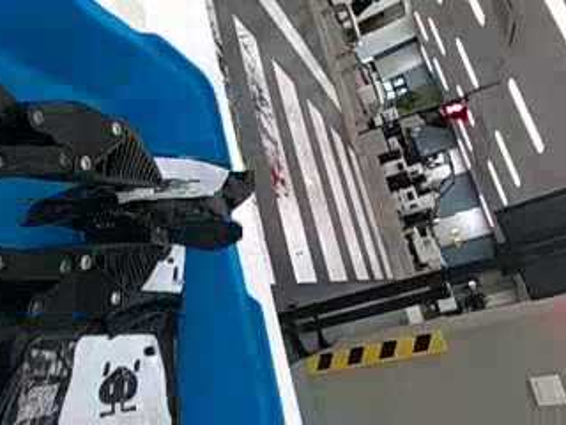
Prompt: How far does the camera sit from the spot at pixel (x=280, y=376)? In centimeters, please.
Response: about 42.7 cm

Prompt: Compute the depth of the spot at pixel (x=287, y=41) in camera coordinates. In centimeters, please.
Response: about 460.9 cm

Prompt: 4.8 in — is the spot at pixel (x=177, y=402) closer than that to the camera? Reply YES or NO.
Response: NO

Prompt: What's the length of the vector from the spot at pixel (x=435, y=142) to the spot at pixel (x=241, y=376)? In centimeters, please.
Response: about 953.6 cm

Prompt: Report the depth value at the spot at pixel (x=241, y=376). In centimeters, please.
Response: about 27.3 cm

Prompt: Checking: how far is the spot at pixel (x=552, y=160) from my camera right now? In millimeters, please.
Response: about 5323 mm

